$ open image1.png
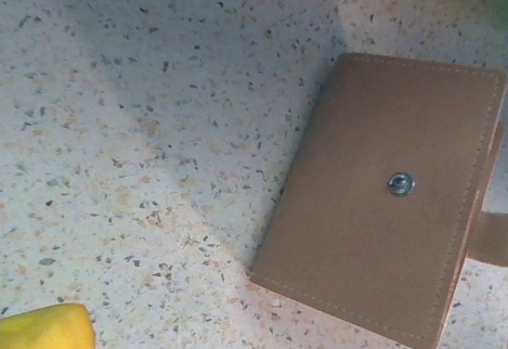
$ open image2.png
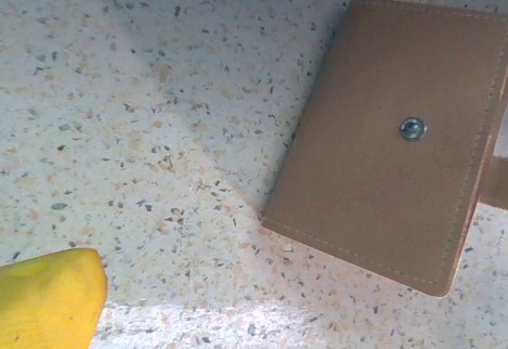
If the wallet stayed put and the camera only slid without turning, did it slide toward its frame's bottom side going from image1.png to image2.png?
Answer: yes
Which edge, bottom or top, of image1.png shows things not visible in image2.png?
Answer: top
